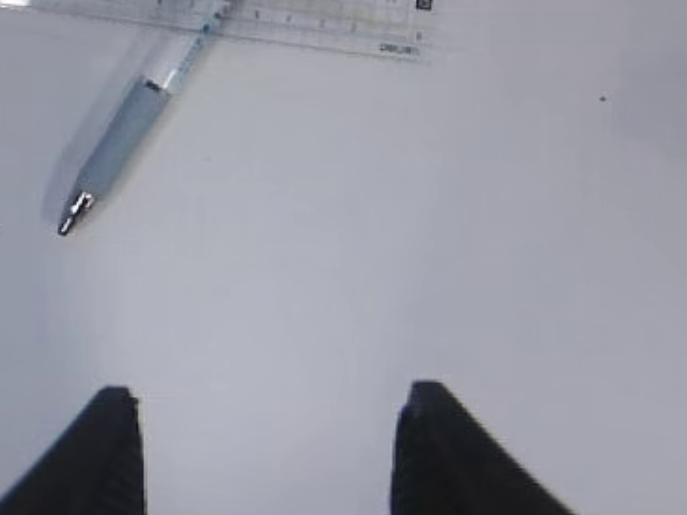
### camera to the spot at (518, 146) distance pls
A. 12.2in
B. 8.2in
A

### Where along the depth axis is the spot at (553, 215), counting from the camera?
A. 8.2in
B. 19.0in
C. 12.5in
C

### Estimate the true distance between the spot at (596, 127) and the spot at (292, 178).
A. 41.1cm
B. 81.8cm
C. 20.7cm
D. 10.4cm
D

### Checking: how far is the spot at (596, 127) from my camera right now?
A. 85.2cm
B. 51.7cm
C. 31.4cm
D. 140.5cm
C

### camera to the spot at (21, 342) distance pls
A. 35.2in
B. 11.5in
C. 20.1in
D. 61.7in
B

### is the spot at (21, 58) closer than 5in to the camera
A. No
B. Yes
A

